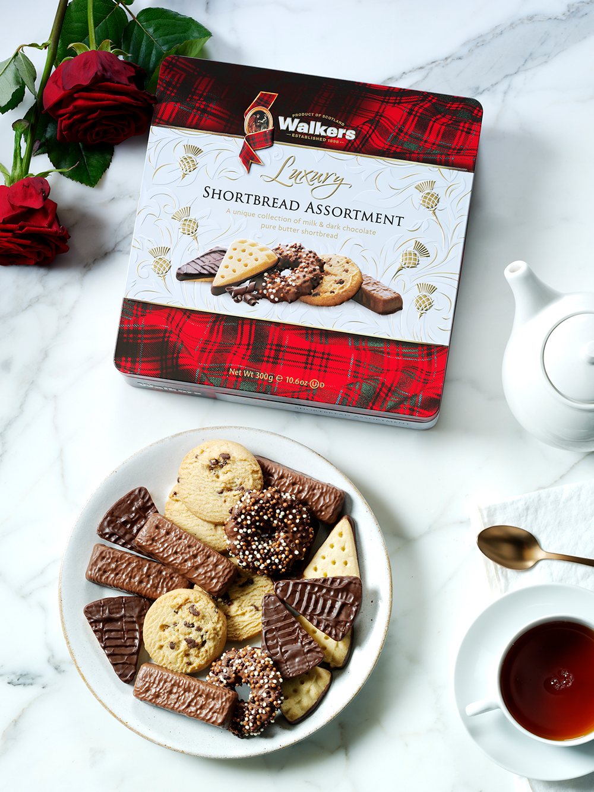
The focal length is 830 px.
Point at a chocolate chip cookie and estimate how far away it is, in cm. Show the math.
Position in the image: (217, 478)
Edge pixels: (186, 505), (248, 450)
Span in the image = sqrt((248 - 186)^2 + (505 - 450)^2) = 83 px
Real span ≈ 5.4 cm
Distance = focal length * real span / span in the image = 830 * 5.4 / 83 = 54.0 cm
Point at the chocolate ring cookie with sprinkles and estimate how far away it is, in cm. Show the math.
Position in the image: (268, 531)
Edge pixels: (247, 569), (290, 494)
Span in the image = sqrt((290 - 247)^2 + (569 - 494)^2) = 86 px
Real span ≈ 5.5 cm
Distance = focal length * real span / span in the image = 830 * 5.5 / 86 = 53.1 cm
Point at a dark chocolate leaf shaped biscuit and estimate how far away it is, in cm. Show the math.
Position in the image: (324, 601)
Edge pixels: (274, 587), (357, 611)
Span in the image = sqrt((357 - 274)^2 + (611 - 587)^2) = 86 px
Real span ≈ 5.5 cm
Distance = focal length * real span / span in the image = 830 * 5.5 / 86 = 53.1 cm
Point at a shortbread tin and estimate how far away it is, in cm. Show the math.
Position in the image: (299, 243)
Edge pixels: (270, 405), (327, 78)
Span in the image = sqrt((327 - 270)^2 + (405 - 78)^2) = 332 px
Real span ≈ 22.3 cm
Distance = focal length * real span / span in the image = 830 * 22.3 / 332 = 55.8 cm
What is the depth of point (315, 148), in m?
0.563
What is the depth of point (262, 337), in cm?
55.6
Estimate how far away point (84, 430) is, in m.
0.589
